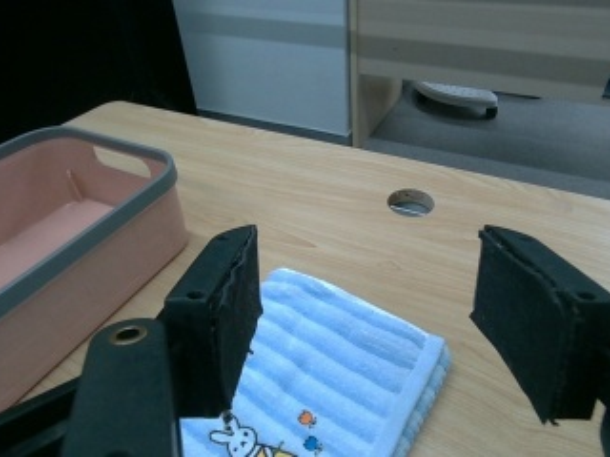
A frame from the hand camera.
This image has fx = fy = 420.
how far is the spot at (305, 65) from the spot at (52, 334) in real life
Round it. 1.4 m
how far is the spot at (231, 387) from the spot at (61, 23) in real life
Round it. 1.6 m
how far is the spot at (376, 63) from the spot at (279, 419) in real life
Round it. 1.4 m
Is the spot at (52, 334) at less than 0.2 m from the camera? no
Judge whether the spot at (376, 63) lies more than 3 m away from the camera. no
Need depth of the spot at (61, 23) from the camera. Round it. 1.3 m
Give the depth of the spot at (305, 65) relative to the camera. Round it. 1.5 m
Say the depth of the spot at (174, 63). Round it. 1.5 m
